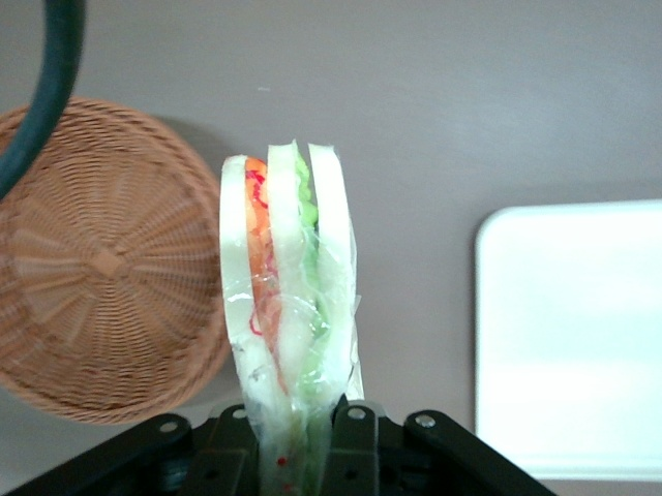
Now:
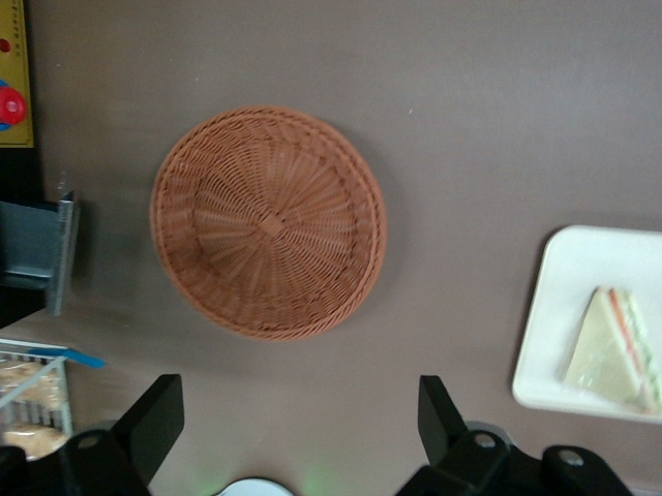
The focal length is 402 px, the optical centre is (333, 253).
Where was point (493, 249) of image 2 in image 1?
[406, 261]
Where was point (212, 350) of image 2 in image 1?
[62, 445]
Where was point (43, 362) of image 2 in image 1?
out of view
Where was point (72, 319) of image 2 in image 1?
out of view
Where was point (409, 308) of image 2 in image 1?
hidden
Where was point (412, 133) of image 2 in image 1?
[271, 120]
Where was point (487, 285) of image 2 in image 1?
[408, 312]
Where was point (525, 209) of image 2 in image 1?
[437, 200]
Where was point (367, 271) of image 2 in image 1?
hidden
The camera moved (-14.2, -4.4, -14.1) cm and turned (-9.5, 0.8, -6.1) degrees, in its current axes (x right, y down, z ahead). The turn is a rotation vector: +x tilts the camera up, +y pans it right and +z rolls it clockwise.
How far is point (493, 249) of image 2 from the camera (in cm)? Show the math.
In image 1: (406, 261)
Lens distortion: small
Corrected for the turn = (406, 261) rotated by (9.5, -0.8, 6.1) degrees = (403, 202)
Shift in x = 403 - 493 = -90 px
Pixels from centre = 403 - 333 = 70 px
Depth = (focal length * move right - pixels from centre * move ahead) / shift = (402 * (-14.2) - 70 * (-14.1)) / (-90) = (-5708.4 - (-987)) / (-90) = -4721.4 / (-90) = 52.5 cm
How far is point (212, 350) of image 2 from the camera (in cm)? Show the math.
In image 1: (62, 445)
Lens distortion: small
Corrected for the turn = (62, 445) rotated by (9.5, -0.8, 6.1) degrees = (55, 342)
Shift in x = 55 - 212 = -157 px
Pixels from centre = 55 - 333 = -278 px
Depth = (focal length * move right - pixels from centre * move ahead) / shift = (402 * (-14.2) - (-278) * (-14.1)) / (-157) = (-5708.4 - 3919.8) / (-157) = -9628.2 / (-157) = 61.3 cm
